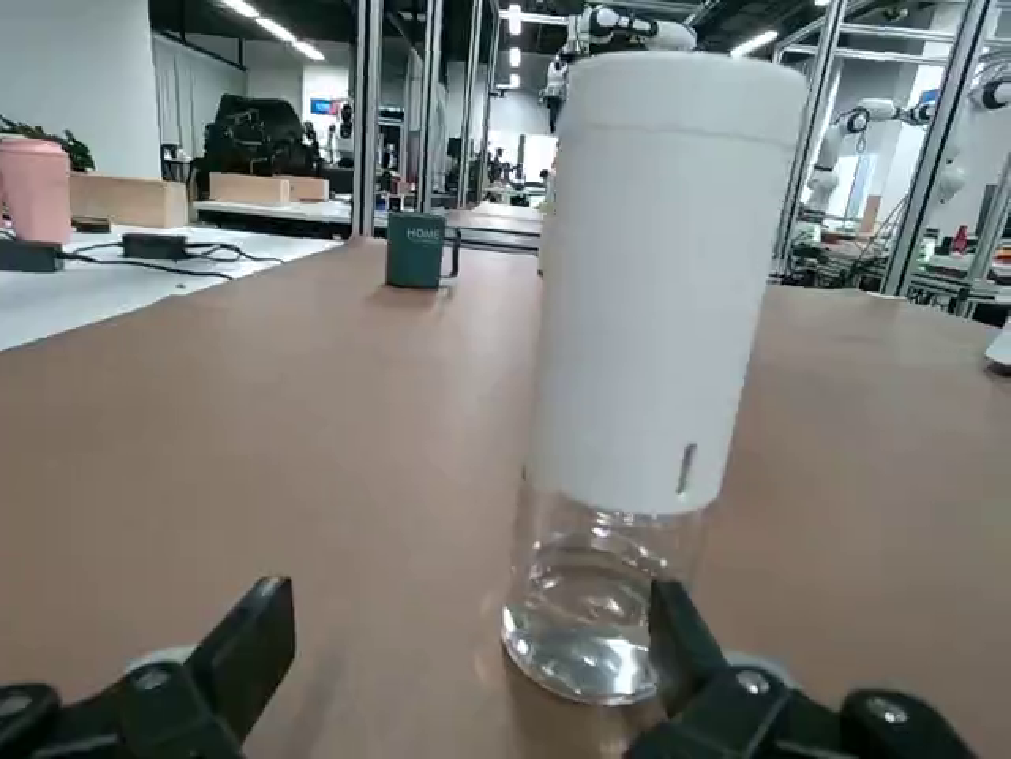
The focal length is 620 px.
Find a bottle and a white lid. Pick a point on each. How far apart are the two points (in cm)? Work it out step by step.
Bottle: at (672, 177), depth ~ 14.7 cm
White lid: at (651, 90), depth ~ 14.1 cm
Difference in the image plane ~ 1.9 cm
Depth difference = 14.7 - 14.1 = 0.6 cm
Total distance = sqrt(difference in the image plane**2 + depth difference**2) = sqrt(1.9**2 + 0.6**2) = 2.0 cm
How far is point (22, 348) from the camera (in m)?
0.46
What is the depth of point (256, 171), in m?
2.52
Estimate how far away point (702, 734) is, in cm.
7.9
